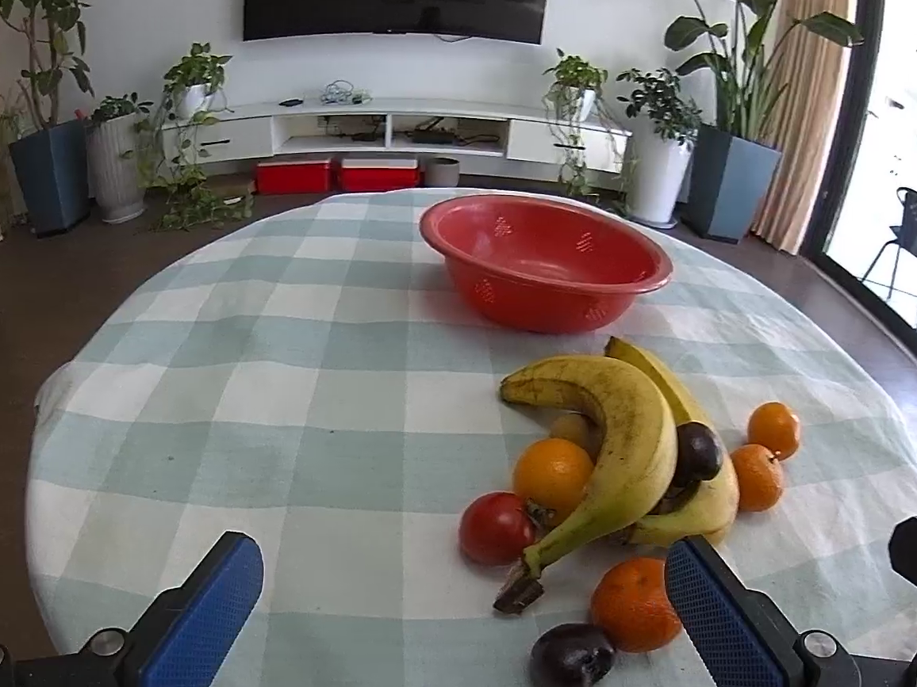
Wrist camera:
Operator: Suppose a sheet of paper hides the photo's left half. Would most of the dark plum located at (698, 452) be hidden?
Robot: No
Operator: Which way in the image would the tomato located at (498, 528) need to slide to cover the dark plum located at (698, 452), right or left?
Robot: Right
